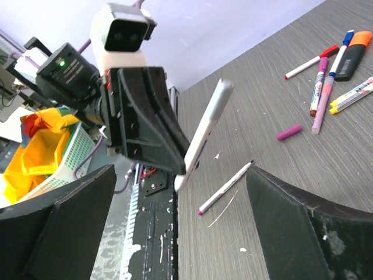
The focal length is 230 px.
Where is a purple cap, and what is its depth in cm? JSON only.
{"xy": [289, 132], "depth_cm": 38.0}
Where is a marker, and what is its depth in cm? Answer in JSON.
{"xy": [205, 131], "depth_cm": 18.5}
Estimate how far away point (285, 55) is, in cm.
51.9
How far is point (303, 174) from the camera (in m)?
0.34
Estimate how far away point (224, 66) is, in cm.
66.4
